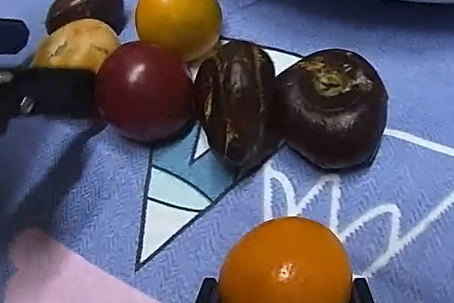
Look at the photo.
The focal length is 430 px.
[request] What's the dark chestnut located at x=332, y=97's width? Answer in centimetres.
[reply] 3.7cm
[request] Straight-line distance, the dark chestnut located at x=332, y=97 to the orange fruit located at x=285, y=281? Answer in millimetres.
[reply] 66mm
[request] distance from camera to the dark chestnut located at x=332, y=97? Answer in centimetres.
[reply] 14.1cm
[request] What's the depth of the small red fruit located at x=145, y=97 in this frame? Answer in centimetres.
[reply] 14.3cm
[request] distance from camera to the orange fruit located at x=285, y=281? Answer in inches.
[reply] 4.1in
